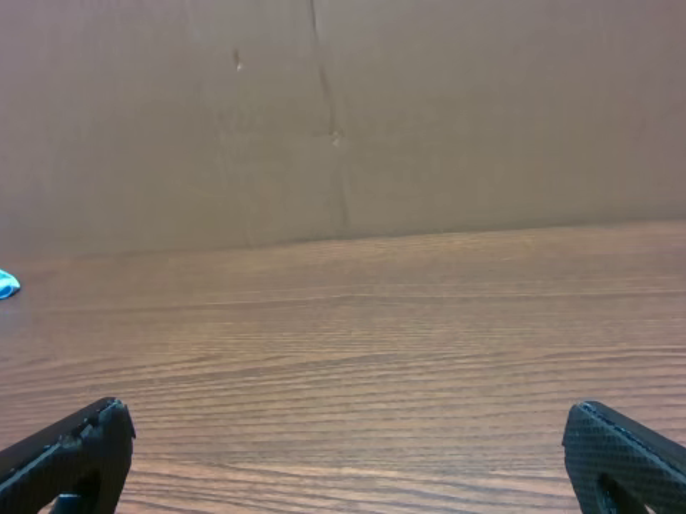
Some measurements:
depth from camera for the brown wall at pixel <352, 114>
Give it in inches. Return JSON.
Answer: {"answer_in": 22.8}
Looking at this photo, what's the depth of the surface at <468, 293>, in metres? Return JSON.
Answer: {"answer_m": 0.482}
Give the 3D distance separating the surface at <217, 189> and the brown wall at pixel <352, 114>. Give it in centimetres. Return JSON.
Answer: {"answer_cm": 21.3}
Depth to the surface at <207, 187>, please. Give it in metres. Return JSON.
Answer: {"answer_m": 0.645}
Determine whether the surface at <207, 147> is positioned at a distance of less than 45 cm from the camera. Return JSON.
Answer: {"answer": false}
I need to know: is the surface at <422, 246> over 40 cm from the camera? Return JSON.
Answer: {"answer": true}
